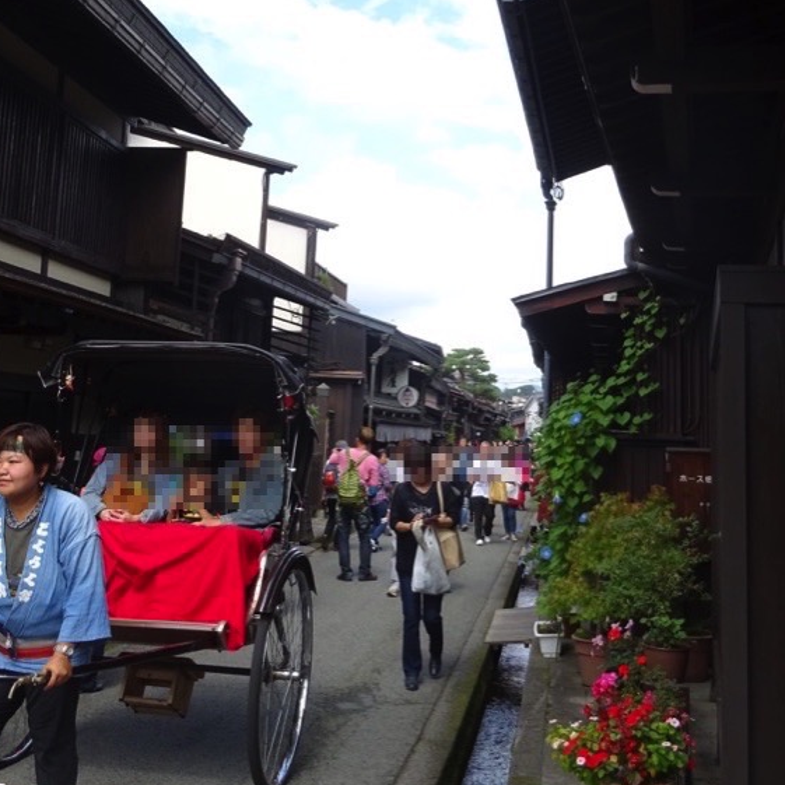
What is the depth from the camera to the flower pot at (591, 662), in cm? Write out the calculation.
Opposite edges: (582, 638), (591, 687)
Physical size across the view ≈ 36.7 cm
Size in the image = √((591 − 582)² + (687 − 638)²) = 50 px
Focal length ≈ 1170 px
Distance = focal length × physical size ÷ size in the image = 1170 × 36.7 ÷ 50 = 858.8 cm
